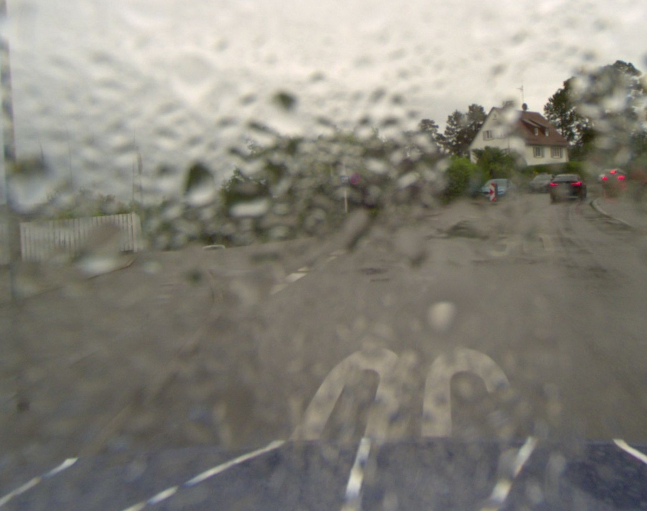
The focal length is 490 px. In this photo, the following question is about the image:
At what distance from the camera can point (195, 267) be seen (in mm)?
11600

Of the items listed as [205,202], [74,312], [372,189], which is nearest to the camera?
[74,312]

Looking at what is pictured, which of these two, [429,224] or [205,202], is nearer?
[429,224]

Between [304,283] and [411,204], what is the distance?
670 inches

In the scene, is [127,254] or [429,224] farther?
[429,224]

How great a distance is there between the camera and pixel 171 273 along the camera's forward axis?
10687 mm

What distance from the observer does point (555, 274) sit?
8360 millimetres

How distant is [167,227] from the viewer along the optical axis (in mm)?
27148

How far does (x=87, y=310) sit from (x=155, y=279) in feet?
7.72

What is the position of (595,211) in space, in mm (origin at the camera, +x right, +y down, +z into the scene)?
(12384, -1987, 21145)

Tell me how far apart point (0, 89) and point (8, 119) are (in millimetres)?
449

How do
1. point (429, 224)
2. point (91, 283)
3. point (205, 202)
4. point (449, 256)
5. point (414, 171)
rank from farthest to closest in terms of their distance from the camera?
point (205, 202) → point (414, 171) → point (429, 224) → point (449, 256) → point (91, 283)

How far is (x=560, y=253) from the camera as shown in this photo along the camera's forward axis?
10.4m

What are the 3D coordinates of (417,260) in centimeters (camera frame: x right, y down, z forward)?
(211, 8, 1070)

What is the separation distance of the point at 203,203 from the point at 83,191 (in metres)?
62.8

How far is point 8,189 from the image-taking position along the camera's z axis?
730 centimetres

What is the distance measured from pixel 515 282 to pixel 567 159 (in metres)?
65.2

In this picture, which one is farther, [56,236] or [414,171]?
[414,171]

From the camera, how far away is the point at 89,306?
7931 millimetres

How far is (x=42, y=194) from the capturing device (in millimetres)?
12780

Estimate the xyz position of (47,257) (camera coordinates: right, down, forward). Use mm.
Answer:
(-6627, -59, 12838)

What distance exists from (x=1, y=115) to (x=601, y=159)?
266 feet

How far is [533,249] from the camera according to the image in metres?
11.2
